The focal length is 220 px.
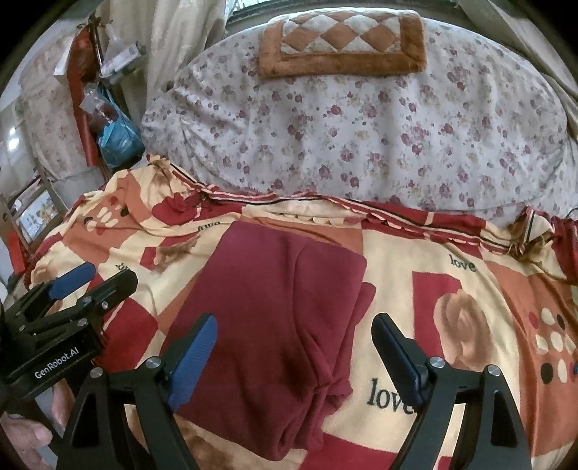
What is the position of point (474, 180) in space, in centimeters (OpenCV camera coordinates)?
(38.8, -16.0, 33.0)

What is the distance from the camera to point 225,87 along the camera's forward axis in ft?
1.55

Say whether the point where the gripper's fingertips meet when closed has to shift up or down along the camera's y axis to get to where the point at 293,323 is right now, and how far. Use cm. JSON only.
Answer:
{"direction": "down", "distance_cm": 2.3}

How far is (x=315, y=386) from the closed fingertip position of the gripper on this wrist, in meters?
0.07

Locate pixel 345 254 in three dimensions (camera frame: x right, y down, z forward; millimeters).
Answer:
(61, -1, 246)

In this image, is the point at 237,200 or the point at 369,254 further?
the point at 237,200

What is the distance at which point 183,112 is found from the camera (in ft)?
1.84

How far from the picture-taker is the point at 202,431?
17.0 centimetres

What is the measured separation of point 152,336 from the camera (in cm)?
26.0

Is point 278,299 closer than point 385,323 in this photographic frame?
No

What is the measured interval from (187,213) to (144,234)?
0.12 metres

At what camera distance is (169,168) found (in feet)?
1.84

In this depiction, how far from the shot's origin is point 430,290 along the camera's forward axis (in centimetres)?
26.5

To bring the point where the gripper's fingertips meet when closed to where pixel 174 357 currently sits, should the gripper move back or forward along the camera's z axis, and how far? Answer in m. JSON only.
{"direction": "back", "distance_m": 0.055}

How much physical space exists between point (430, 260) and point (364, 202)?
0.18 m

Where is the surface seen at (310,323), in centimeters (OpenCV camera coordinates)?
(1.7, 5.9, 18.9)

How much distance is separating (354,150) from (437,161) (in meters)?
0.18

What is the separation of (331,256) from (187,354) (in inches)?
7.66

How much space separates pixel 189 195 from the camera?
541mm

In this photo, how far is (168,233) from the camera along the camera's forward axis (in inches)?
17.99

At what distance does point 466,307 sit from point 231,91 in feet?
2.31

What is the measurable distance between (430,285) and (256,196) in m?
0.42

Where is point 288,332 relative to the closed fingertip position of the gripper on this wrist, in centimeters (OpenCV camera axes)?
(-0.3, 2.9, 5.7)

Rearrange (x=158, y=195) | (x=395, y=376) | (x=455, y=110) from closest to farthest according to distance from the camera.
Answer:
(x=395, y=376)
(x=455, y=110)
(x=158, y=195)

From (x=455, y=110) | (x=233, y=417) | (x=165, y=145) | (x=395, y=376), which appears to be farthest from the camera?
(x=165, y=145)

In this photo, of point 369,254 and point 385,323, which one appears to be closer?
point 385,323

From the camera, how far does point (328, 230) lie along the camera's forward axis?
0.41 m
